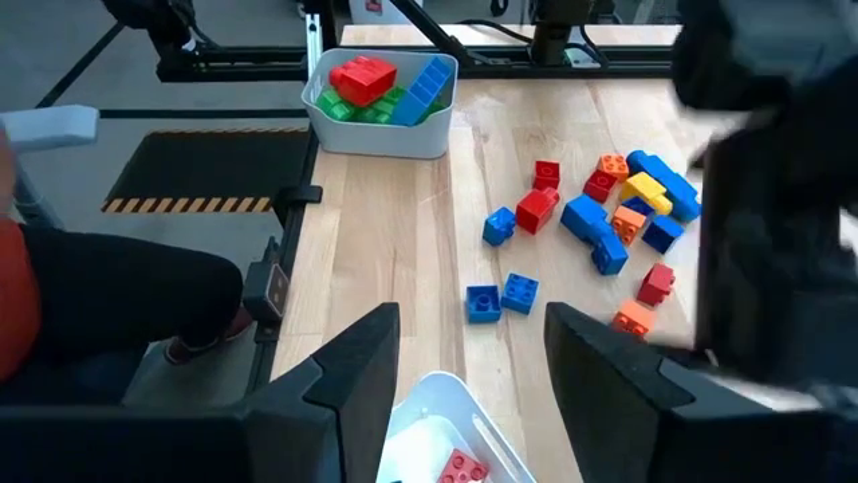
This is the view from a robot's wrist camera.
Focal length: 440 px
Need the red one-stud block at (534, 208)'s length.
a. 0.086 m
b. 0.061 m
b
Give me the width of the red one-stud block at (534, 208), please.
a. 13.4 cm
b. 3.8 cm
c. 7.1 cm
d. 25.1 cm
b
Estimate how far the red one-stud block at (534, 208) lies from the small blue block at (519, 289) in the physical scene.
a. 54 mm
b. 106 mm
b
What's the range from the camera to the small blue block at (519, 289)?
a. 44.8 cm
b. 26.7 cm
a
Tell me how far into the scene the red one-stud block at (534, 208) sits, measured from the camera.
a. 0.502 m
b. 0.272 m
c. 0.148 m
a
